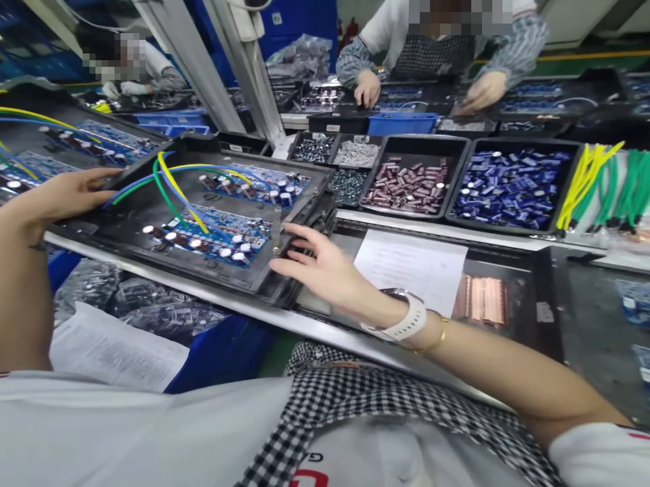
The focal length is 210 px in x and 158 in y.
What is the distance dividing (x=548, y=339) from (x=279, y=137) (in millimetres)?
845

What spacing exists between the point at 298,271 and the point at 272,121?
0.663 m

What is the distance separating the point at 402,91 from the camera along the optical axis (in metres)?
0.844

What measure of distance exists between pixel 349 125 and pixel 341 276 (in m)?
0.650

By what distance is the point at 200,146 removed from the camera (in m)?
0.383

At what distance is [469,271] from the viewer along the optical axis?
0.538 meters

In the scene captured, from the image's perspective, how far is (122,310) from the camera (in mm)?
486

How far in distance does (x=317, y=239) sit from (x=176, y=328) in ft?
1.645

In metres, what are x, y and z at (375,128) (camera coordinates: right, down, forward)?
(0.133, -0.412, 0.586)

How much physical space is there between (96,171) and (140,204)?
78 mm

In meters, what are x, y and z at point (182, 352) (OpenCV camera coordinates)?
(-0.322, 0.329, 0.451)

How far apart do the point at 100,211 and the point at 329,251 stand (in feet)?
1.182

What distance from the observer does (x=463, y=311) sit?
0.457m

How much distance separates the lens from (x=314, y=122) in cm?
62.5

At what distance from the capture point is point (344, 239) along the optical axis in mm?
600

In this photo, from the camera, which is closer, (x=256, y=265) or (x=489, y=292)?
(x=256, y=265)

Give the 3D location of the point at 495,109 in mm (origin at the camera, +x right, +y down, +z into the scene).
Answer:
(529, -562, 724)

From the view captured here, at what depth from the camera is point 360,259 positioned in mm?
505

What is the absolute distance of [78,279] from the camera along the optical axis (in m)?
0.499
